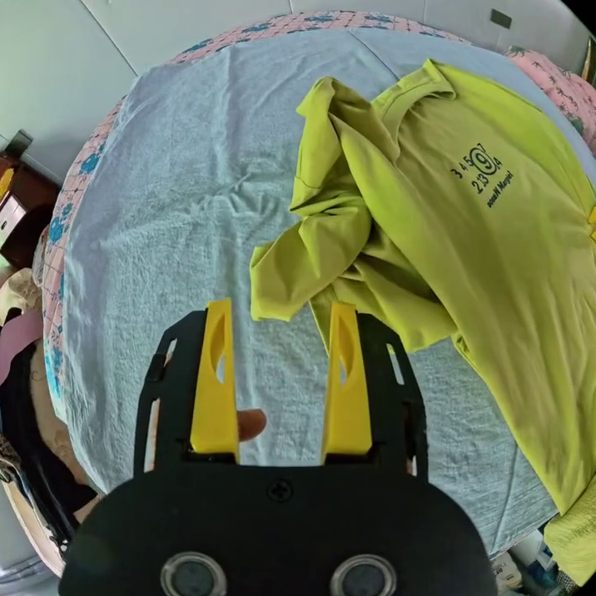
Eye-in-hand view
Q: Is the spot at pixel (171, 429) at a shallower depth than the spot at pixel (138, 364)? Answer yes or no.
A: yes
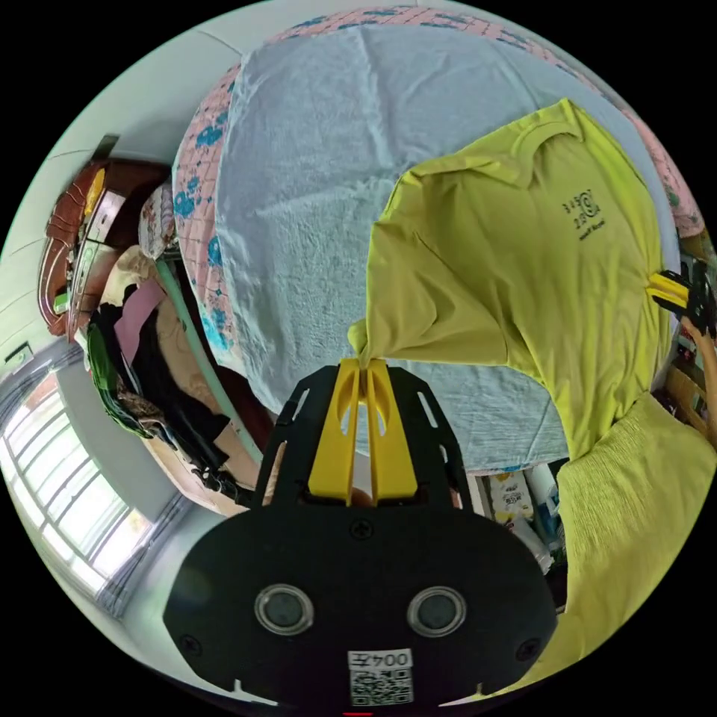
Q: Is the spot at pixel (280, 355) at a shallower depth than the spot at pixel (358, 206)? Answer yes or no.
A: no
